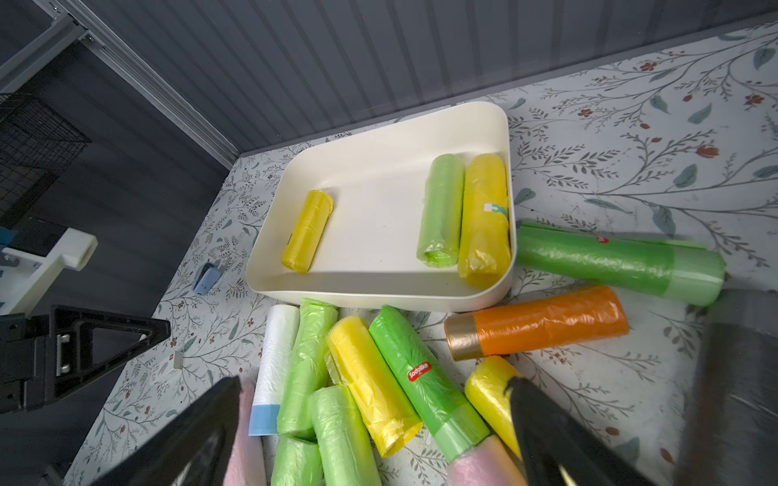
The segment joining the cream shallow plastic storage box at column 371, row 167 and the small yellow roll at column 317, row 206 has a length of 116mm.
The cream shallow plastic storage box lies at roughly 485mm from the camera.
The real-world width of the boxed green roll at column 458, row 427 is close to 42mm.
